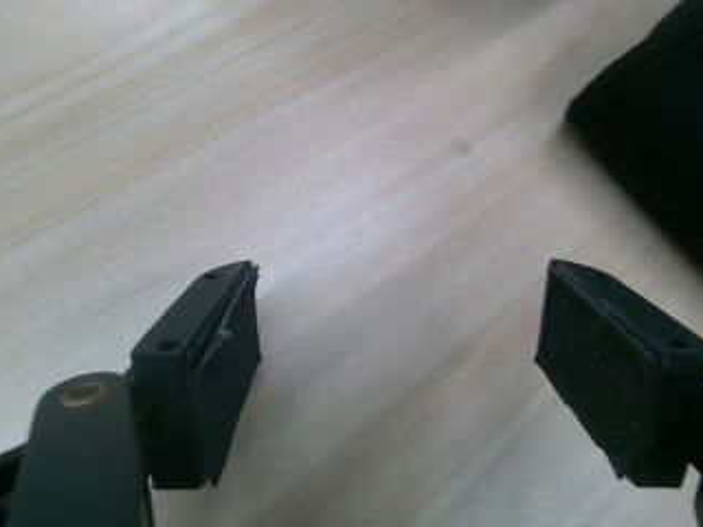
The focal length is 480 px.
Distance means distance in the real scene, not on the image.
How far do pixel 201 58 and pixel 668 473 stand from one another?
142 mm

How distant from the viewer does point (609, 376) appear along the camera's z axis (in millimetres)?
71

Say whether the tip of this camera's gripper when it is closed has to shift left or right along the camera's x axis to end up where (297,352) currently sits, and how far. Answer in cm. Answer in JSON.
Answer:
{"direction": "left", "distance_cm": 2.3}

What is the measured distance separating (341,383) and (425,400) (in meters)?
0.02

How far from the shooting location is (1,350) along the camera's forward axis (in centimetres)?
10.6

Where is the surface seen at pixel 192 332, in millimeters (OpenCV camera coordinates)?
(-23, 10, 69)

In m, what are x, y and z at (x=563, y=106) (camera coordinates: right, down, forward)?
(0.069, -0.051, 0.153)

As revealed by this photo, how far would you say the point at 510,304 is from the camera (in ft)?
0.43

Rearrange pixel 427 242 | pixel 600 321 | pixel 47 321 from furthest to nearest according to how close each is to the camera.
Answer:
1. pixel 427 242
2. pixel 47 321
3. pixel 600 321

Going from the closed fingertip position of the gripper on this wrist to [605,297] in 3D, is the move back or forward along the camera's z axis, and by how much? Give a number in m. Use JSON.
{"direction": "back", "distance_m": 0.038}

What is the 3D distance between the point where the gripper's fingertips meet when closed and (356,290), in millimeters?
14

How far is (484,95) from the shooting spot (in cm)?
14.9

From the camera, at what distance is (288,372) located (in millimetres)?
116

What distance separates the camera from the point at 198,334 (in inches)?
2.77

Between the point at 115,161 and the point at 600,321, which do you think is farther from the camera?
the point at 115,161

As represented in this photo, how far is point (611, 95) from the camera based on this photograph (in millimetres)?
134

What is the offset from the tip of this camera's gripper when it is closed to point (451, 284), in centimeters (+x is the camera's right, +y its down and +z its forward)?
(1.7, -0.2, 1.6)

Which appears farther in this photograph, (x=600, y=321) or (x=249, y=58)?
(x=249, y=58)

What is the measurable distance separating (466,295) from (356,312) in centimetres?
3.1

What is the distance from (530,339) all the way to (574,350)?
49 millimetres

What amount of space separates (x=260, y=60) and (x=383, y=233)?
63mm

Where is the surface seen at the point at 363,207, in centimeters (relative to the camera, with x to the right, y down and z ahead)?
(0.3, -1.5, 13.1)

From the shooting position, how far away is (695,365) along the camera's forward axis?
0.197ft

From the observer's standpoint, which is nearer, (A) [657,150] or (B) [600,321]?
(B) [600,321]

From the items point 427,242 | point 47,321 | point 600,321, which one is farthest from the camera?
point 427,242

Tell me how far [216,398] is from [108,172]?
78 millimetres

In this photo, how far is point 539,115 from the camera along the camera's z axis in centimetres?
15.1
